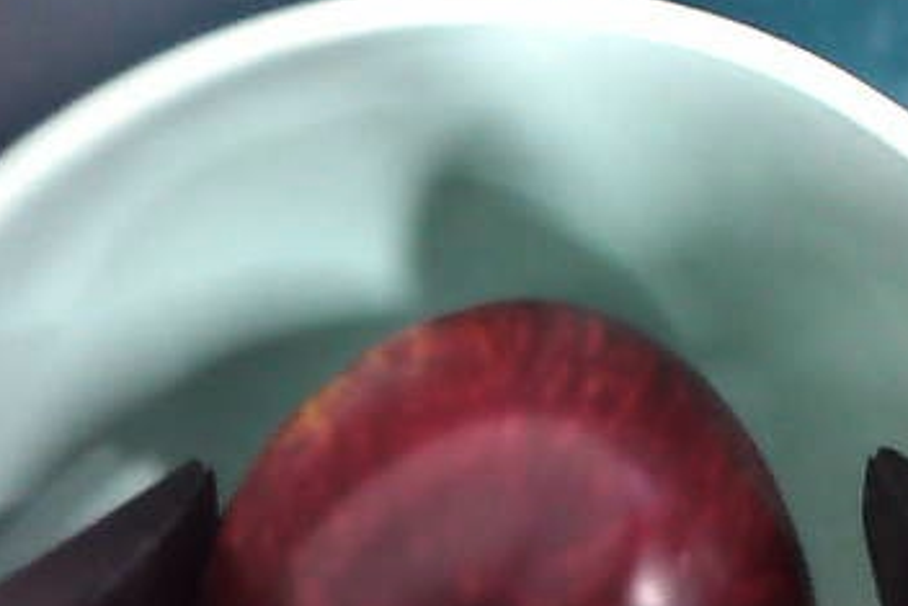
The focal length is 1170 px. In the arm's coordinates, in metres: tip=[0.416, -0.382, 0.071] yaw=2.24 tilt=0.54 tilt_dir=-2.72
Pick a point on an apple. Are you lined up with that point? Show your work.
Apple: at (506, 594)
Going straight down, the gripper lands at: (555, 489)
Error right in the picture ≈ -0.008 m
Error up in the picture ≈ -0.007 m
Picture right, in the arm's axes = (cos(yaw), sin(yaw)) = (cos(2.24), sin(2.24)) = (-0.620, 0.784)
Picture up, in the arm's axes = (-sin(yaw), cos(yaw)) = (-0.784, -0.620)
Move = error right × picture right + error up × picture up = -0.008 × (-0.620, 0.784) + (-0.007) × (-0.784, -0.620) = (0.010, -0.002) m
Goal = tip + move = (0.416, -0.382) + (0.010, -0.002) = (0.426, -0.384) m
Length of the move = √(0.010² + (-0.002)²) = 0.010 m
Lined up (within 0.02 m)? 0.010 < 0.02, so yes
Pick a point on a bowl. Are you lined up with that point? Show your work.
Bowl: at (328, 174)
Going straight down, the gripper lands at: (555, 489)
Error right in the picture ≈ -0.025 m
Error up in the picture ≈ 0.035 m
Picture right, in the arm's axes = (cos(yaw), sin(yaw)) = (cos(2.24), sin(2.24)) = (-0.620, 0.784)
Picture up, in the arm's axes = (-sin(yaw), cos(yaw)) = (-0.784, -0.620)
Move = error right × picture right + error up × picture up = -0.025 × (-0.620, 0.784) + 0.035 × (-0.784, -0.620) = (-0.012, -0.041) m
Goal = tip + move = (0.416, -0.382) + (-0.012, -0.041) = (0.404, -0.423) m
Length of the move = √((-0.012)² + (-0.041)²) = 0.043 m
Lined up (within 0.02 m)? 0.043 ≥ 0.02, so no
